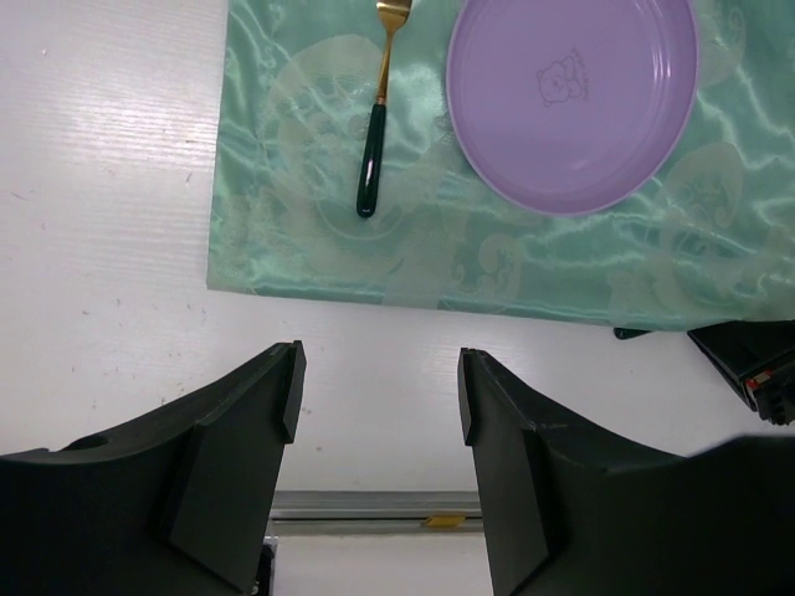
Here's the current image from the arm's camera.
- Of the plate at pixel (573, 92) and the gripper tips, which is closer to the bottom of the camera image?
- The gripper tips are closer to the bottom edge than the plate at pixel (573, 92).
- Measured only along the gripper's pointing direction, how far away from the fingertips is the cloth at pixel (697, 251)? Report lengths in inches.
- Still 9.0 in.
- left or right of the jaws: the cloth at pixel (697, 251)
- Right.
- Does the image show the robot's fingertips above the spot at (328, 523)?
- Yes.
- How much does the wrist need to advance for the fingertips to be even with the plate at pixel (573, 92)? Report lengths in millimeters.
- 284 mm forward.
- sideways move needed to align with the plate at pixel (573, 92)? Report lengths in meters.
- 0.140 m to the right to line up with the plate at pixel (573, 92).
